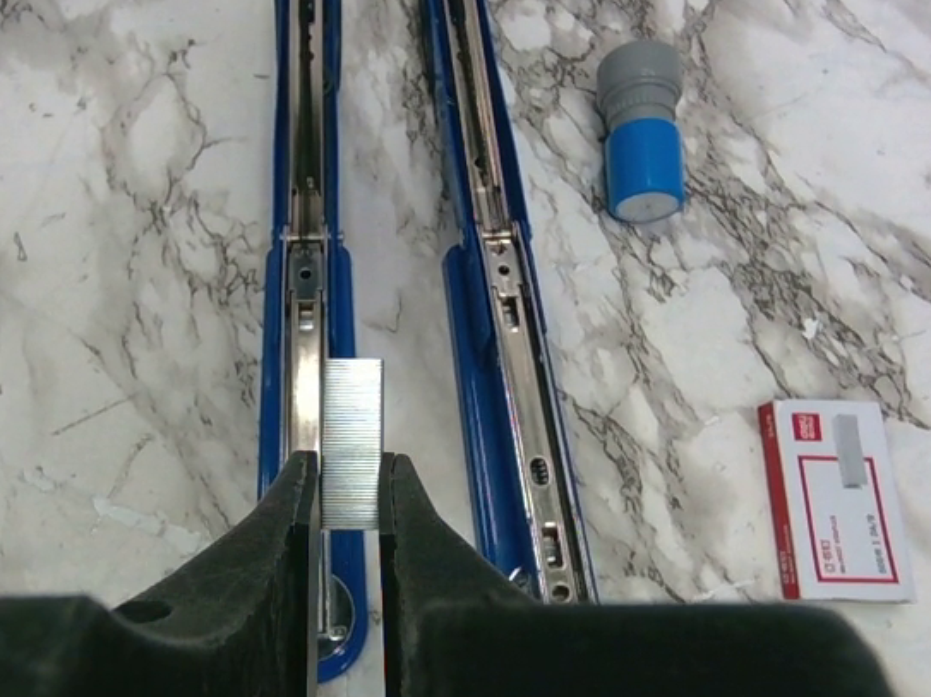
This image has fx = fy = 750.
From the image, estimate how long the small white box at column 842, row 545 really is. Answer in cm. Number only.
6.7
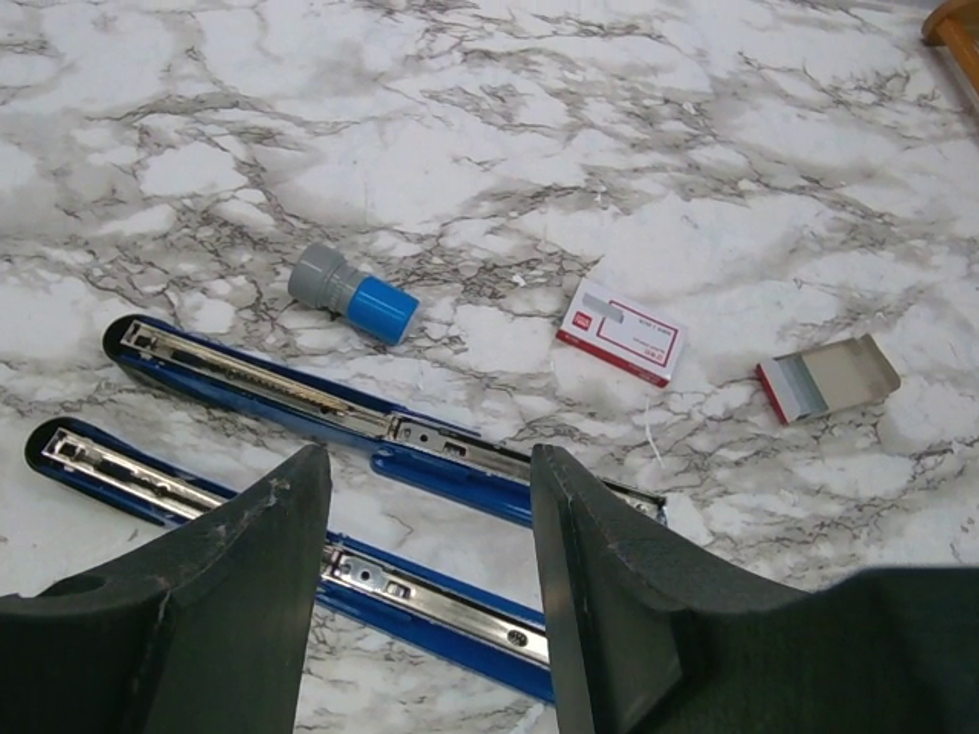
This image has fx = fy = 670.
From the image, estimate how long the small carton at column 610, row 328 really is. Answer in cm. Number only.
6.6
